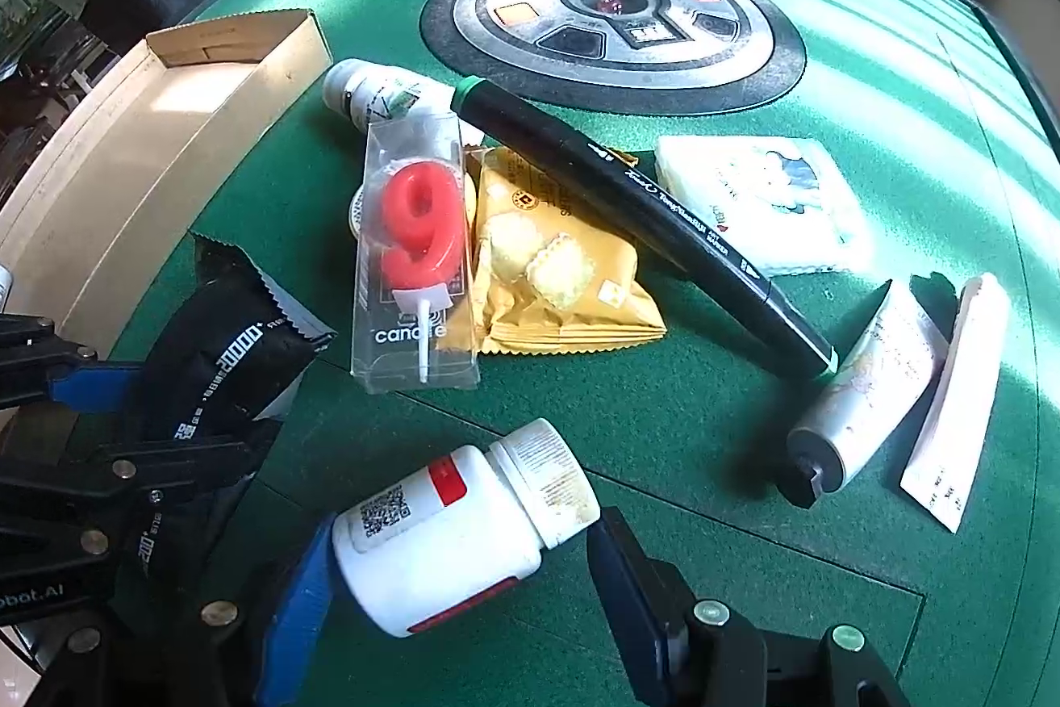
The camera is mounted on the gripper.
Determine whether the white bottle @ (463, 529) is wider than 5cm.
no
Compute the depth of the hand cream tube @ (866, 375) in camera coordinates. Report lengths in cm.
It's about 11.1cm away.
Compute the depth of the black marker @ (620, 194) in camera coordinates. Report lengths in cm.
12.0cm from the camera.
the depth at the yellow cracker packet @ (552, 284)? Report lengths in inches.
About 5.0in from the camera.
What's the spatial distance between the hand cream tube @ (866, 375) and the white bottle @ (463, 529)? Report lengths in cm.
It comes to 12.2cm.
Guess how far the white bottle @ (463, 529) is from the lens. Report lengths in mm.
It's roughly 101mm from the lens.
